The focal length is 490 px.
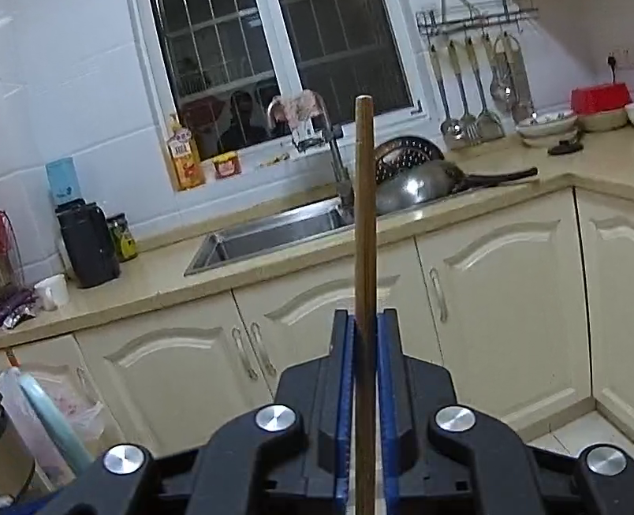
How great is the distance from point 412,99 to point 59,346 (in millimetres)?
1392

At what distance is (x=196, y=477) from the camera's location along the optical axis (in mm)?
69

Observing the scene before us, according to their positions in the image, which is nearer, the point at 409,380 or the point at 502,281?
the point at 409,380

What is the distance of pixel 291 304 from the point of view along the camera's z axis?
111.1cm

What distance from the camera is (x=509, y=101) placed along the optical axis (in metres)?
1.57

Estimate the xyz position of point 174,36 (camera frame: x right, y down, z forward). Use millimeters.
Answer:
(-519, -759, 1542)

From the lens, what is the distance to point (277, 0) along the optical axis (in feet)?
5.04

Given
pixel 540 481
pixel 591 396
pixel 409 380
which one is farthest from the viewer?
pixel 591 396

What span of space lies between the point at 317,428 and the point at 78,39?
1.74 m

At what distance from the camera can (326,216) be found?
56.53 inches

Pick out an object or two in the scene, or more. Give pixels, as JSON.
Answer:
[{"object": "single wooden chopstick", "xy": [362, 221]}]

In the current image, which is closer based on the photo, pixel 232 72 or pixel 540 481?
pixel 540 481

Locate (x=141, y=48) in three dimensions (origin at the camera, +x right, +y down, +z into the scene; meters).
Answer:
(-0.621, -0.697, 1.493)

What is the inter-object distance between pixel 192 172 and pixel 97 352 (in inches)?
28.99

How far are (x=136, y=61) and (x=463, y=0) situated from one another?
1152mm

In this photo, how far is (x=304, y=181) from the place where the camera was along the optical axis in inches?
63.94

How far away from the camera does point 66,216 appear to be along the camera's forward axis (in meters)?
1.28

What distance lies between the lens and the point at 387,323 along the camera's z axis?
116 mm
